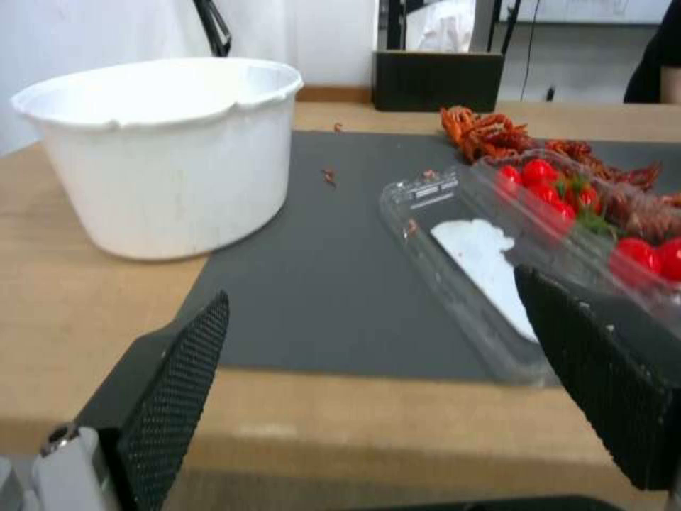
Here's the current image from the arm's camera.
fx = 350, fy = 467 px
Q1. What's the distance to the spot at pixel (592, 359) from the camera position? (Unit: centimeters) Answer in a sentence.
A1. Along the camera's viewing axis, the spot at pixel (592, 359) is 8.2 cm out.

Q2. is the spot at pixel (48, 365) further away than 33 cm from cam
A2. No.

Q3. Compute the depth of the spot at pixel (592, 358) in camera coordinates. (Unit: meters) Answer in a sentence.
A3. In camera coordinates, the spot at pixel (592, 358) has a depth of 0.082 m.

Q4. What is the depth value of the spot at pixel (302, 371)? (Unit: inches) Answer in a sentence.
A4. The spot at pixel (302, 371) sits 8.3 in from the camera.

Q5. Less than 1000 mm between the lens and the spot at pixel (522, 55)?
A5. No.

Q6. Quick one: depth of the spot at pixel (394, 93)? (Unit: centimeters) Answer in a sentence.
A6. The distance between the lens and the spot at pixel (394, 93) is 62.5 cm.

